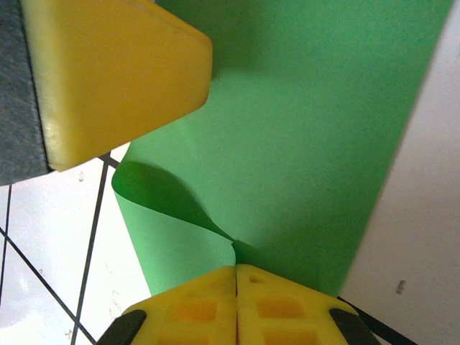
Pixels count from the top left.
So if I just push forward from here, do I pass within 3 centimetres of the paper at pixel x=309, y=122? no
How much does the wrist need to advance for the fingertips to be even with the paper at pixel x=309, y=122 in centimeters? Number only. 1.1
